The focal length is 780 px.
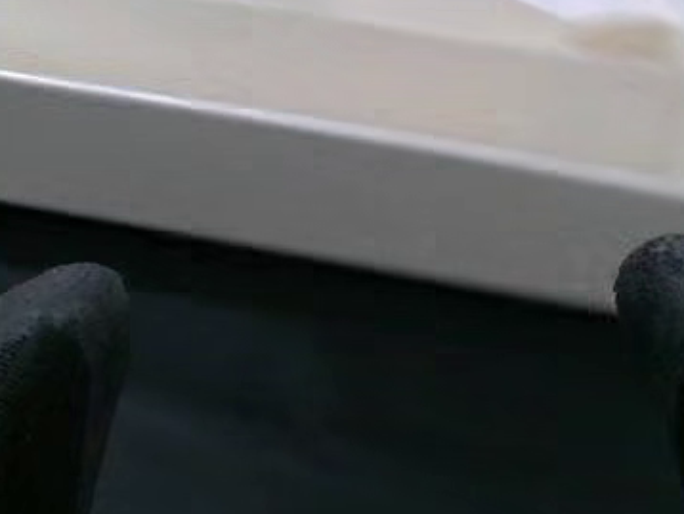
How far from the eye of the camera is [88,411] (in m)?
0.084

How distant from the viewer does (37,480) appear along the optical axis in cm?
7.3

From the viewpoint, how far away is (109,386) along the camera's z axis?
8.9 cm

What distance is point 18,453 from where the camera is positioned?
0.070 m

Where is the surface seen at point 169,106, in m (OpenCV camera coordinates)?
(-0.032, -0.028, 0.141)

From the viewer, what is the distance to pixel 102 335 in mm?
87

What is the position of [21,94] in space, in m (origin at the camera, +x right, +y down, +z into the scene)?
(-0.062, -0.032, 0.147)

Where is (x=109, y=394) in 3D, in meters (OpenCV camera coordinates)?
(-0.027, 0.016, 0.090)

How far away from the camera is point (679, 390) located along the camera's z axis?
0.088 metres

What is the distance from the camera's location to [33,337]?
0.245 feet

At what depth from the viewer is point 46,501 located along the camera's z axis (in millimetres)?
75

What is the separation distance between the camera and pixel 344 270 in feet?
0.512

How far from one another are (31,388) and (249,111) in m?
0.078
